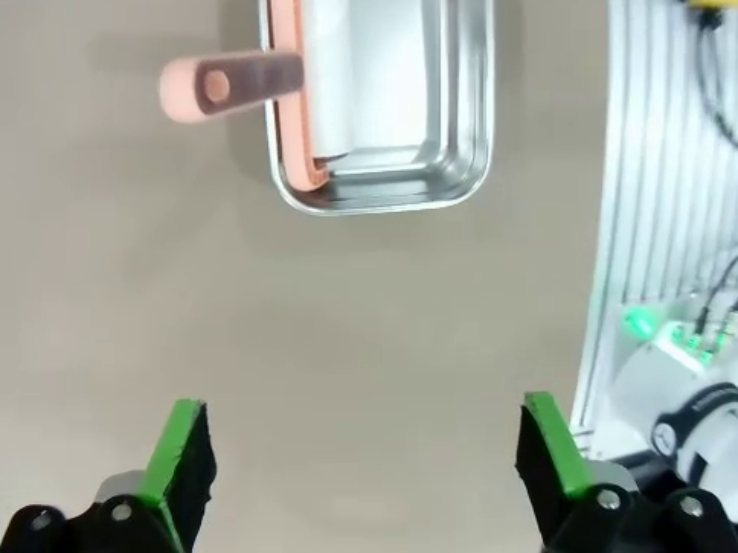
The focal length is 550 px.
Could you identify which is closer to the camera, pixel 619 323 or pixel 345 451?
pixel 345 451

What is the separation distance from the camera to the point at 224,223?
356 mm

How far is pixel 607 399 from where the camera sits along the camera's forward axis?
2.186ft

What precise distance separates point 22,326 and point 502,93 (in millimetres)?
385

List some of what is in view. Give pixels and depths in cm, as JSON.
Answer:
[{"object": "small steel pan", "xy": [404, 51], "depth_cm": 33.4}]

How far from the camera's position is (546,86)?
358 mm

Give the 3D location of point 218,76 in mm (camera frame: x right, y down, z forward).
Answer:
(-54, -72, 187)

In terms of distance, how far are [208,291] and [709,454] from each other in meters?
0.519

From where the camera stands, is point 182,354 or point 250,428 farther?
point 250,428

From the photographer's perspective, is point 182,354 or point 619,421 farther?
point 619,421

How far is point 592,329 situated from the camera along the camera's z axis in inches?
24.68

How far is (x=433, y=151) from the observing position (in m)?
0.358

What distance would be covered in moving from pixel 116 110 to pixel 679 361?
24.86 inches

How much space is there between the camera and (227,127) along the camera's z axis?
0.334 metres

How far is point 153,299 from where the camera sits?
367 mm

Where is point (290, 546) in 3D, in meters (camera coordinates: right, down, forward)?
(-0.073, 0.256, 0.480)

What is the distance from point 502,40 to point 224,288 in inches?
10.00

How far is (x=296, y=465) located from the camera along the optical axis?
17.44 inches
